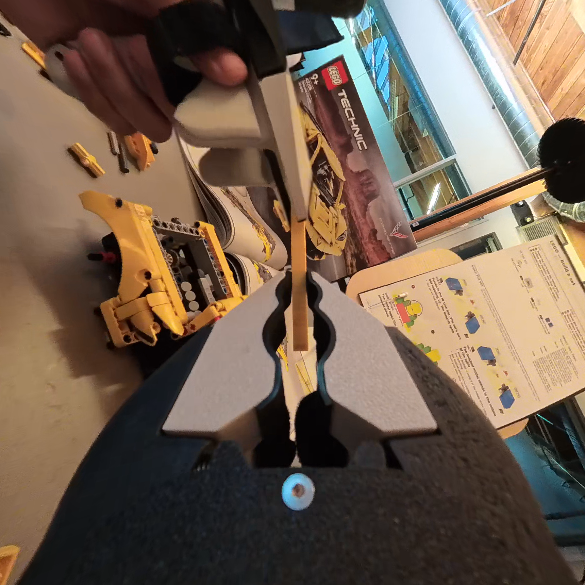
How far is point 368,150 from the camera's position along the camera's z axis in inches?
20.10

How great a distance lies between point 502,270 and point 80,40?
0.628m

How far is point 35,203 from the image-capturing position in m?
0.177

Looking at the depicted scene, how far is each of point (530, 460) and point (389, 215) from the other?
522.9cm

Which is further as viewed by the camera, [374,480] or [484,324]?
[484,324]

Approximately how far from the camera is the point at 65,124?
0.222 meters

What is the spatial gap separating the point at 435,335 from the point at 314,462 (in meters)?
0.313

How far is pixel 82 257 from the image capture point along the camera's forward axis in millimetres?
190

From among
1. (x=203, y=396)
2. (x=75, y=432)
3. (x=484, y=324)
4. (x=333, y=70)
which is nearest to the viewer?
(x=203, y=396)

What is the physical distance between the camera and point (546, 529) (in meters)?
0.045

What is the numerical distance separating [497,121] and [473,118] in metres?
0.273

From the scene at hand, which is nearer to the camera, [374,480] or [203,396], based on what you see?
[374,480]

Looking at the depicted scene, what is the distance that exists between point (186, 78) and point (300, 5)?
0.115m

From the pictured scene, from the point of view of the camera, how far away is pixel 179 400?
2.78 inches

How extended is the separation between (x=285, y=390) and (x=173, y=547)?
0.360 m

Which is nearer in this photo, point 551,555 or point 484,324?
point 551,555

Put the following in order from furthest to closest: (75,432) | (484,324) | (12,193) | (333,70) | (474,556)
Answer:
(333,70), (484,324), (12,193), (75,432), (474,556)

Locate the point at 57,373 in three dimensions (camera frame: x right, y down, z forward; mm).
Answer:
(-125, 44, 150)

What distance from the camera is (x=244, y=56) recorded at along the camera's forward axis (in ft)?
0.442

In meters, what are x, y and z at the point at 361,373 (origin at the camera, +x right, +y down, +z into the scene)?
(0.020, 0.023, 0.076)

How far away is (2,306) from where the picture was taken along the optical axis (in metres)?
0.142

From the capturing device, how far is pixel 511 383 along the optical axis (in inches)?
17.56

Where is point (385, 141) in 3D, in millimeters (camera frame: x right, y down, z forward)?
(1473, -2328, 4322)
